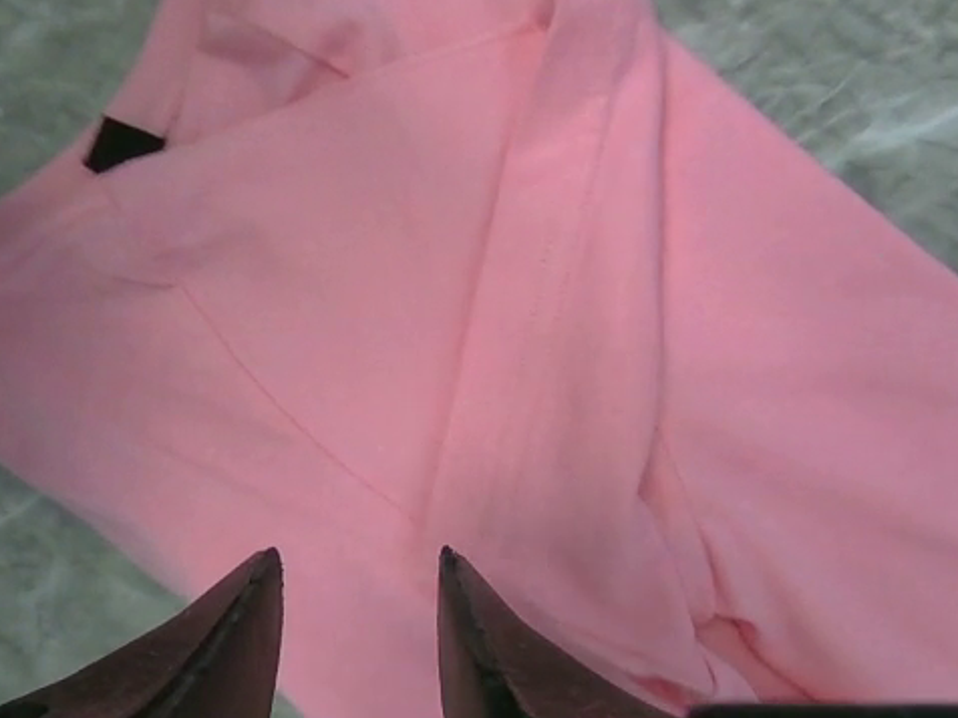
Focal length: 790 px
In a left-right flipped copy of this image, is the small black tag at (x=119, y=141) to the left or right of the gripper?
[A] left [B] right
B

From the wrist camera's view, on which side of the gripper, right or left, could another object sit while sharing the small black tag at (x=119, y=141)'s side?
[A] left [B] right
A

